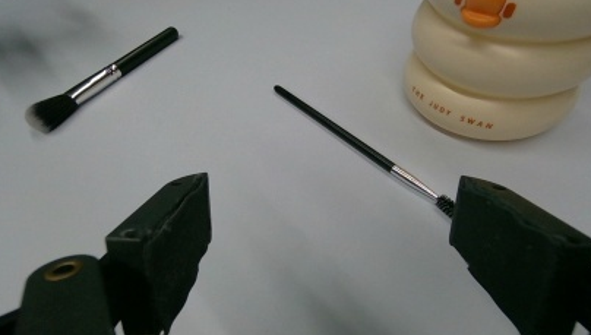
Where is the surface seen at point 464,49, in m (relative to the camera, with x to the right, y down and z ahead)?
(0.085, -0.060, 0.157)

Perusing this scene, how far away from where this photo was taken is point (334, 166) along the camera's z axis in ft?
0.639

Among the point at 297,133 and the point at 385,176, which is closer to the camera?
the point at 385,176

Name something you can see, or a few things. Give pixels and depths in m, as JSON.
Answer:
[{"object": "holder", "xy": [495, 72], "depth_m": 0.155}, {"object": "thick brush", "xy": [100, 81], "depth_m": 0.273}, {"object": "thin wand", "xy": [356, 144], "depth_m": 0.201}]

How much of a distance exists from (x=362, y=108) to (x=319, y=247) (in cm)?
10.9

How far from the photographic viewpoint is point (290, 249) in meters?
0.163

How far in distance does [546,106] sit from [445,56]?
0.059 metres

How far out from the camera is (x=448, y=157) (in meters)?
0.190

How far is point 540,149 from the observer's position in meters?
0.186

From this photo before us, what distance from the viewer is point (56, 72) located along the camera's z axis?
30.5cm

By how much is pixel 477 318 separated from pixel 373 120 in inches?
5.08

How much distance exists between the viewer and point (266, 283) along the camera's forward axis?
0.154 metres

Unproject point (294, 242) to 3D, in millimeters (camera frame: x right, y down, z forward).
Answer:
(0, 39, 166)

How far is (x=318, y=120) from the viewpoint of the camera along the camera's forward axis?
8.66 inches

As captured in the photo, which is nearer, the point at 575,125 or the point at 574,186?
the point at 574,186

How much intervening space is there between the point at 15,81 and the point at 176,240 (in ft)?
1.134

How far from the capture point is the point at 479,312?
0.135 metres

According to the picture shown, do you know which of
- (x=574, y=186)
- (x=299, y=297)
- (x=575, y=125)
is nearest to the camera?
(x=299, y=297)
